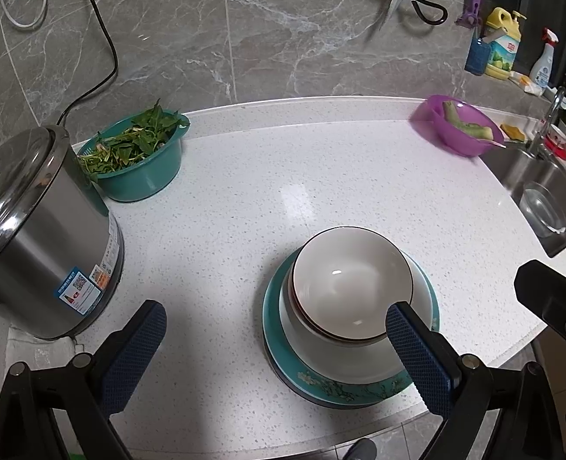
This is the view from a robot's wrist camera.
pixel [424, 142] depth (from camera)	65 centimetres
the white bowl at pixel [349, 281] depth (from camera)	32 centimetres
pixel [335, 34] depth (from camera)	51 centimetres
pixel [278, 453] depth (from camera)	24 centimetres
